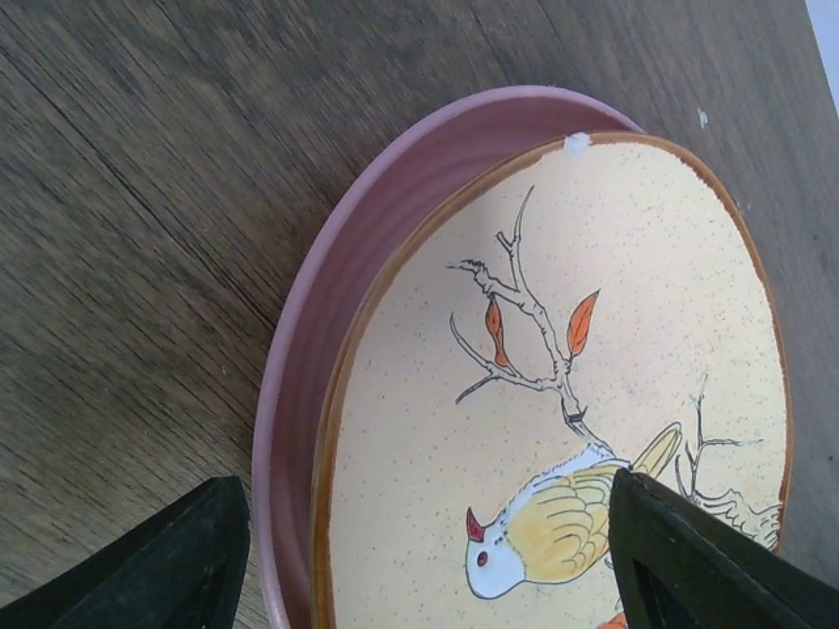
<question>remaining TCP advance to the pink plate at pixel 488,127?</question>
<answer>Around 87 millimetres to go.</answer>
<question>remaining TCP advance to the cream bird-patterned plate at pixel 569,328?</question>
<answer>Around 59 millimetres to go.</answer>
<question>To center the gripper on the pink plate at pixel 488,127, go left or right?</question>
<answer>Should be right.</answer>
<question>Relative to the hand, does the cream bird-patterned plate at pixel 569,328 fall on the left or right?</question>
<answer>That's right.</answer>
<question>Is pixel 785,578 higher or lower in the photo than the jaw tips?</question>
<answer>Pixel 785,578 is lower in the photo.</answer>
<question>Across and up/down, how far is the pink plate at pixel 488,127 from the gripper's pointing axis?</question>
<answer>You'd move 18 millimetres right and 59 millimetres up.</answer>
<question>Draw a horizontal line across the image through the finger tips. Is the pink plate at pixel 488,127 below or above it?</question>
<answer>In the image, the pink plate at pixel 488,127 is above the finger tips.</answer>
